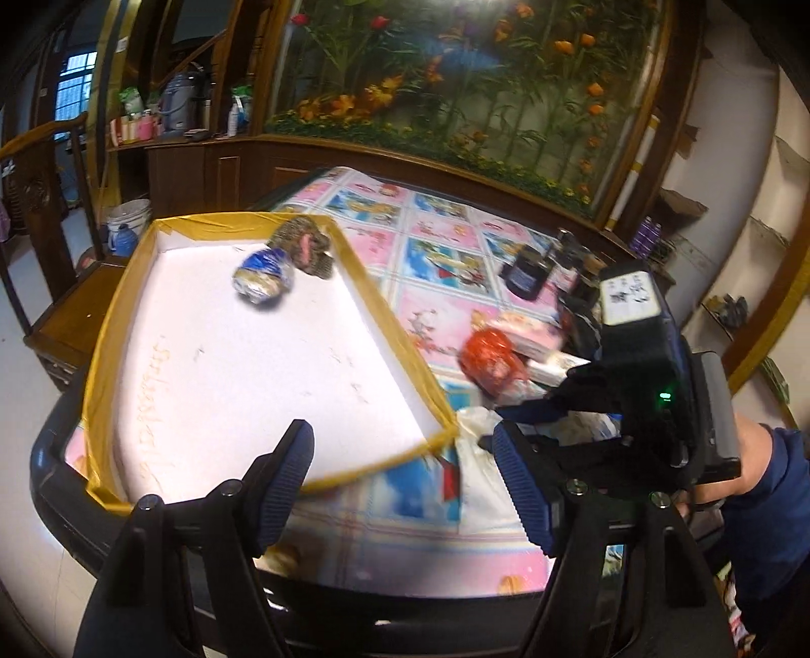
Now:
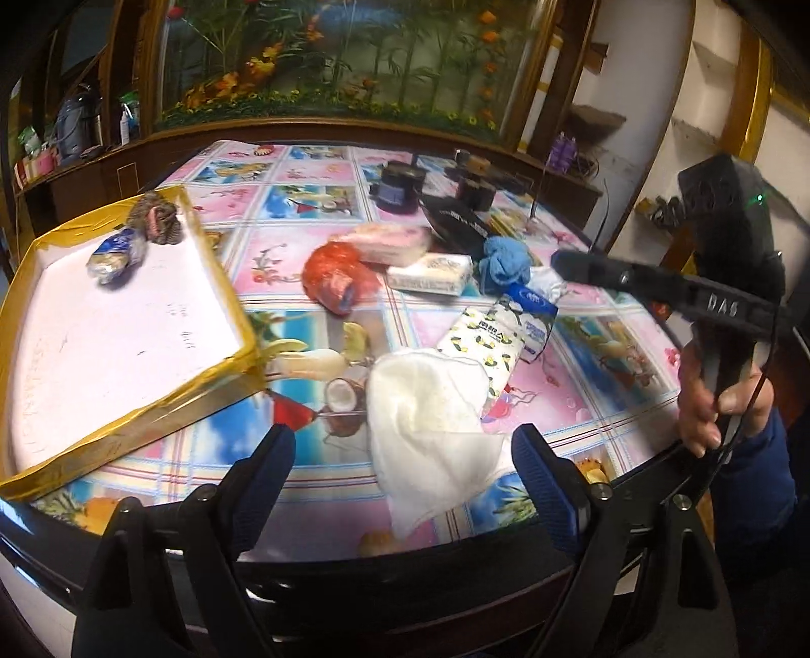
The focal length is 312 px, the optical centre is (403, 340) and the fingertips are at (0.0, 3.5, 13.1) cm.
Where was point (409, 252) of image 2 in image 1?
[551, 352]
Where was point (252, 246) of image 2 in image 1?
[404, 305]
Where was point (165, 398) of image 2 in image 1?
[380, 462]
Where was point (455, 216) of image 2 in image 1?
[588, 322]
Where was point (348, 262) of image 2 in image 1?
[507, 352]
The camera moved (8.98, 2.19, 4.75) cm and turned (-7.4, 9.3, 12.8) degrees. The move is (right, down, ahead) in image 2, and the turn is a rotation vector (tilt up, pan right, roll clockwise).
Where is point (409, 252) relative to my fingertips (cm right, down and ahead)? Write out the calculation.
In image 1: (551, 352)
Lens distortion: too large to triangulate
Depth ≈ 25.8 cm
Right of the camera ≈ 0.5 cm
Down from the camera ≈ -7.5 cm
From the fingertips = (right, down, depth) − fingertips = (0.5, -7.5, 25.8) − (0.0, 3.5, 13.1) = (0.5, -11.0, 12.7) cm
If I closed now, would that point be between the fingertips? no
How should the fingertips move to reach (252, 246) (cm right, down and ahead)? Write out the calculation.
In image 1: (404, 305)
Lens distortion: too large to triangulate
Depth ≈ 28.7 cm
Right of the camera ≈ -15.8 cm
Down from the camera ≈ -9.8 cm
From the fingertips = (right, down, depth) − fingertips = (-15.8, -9.8, 28.7) − (0.0, 3.5, 13.1) = (-15.8, -13.3, 15.6) cm
If I closed now, would that point be between the fingertips? no
